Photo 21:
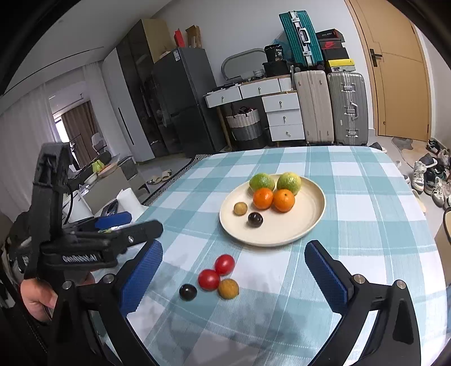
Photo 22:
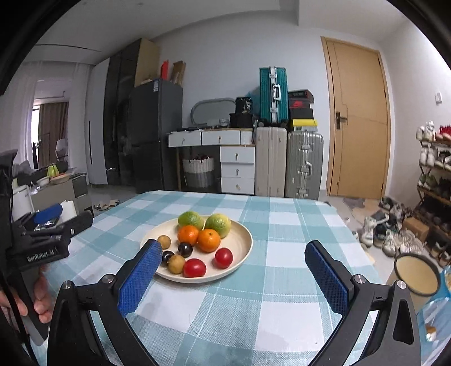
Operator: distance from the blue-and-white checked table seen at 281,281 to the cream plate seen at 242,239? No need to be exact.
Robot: roughly 5 in
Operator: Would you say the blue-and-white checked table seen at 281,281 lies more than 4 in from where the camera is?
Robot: yes
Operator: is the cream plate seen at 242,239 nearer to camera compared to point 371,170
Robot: yes
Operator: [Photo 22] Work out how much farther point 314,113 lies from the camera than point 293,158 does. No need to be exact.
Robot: Close to 15 in.
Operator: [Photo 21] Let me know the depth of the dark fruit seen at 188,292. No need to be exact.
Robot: 8 in, roughly.
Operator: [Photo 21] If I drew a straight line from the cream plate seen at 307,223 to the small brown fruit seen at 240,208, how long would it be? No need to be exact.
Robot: It's about 5 in.
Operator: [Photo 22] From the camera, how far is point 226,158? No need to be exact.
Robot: About 72 in.
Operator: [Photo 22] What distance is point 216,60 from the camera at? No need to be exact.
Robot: Estimated at 81 in.
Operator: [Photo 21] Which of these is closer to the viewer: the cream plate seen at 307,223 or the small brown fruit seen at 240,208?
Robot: The nearer one is the cream plate.
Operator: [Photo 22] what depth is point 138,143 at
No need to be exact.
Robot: The camera is 82 in from point 138,143.
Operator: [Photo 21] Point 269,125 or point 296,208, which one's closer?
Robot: Point 296,208.
